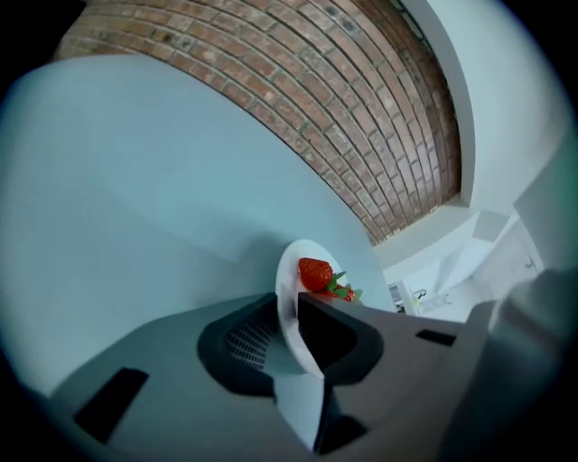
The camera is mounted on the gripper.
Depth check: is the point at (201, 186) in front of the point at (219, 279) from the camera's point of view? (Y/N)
N
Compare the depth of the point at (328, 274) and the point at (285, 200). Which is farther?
point at (285, 200)
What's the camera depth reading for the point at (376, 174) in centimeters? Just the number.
50.7
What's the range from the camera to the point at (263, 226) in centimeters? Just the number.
15.0
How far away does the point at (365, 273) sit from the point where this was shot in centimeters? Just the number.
30.9
